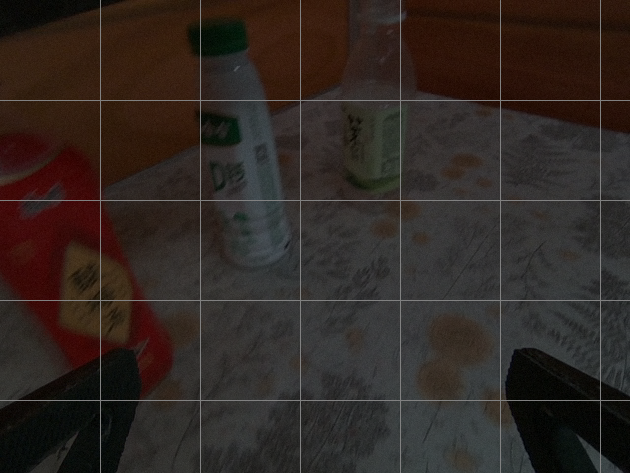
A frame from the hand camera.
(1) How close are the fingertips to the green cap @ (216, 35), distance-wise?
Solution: 9.0 in.
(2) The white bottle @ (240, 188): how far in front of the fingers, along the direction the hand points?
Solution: 8.4 in.
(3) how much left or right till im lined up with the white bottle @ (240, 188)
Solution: 2.4 in to the left.
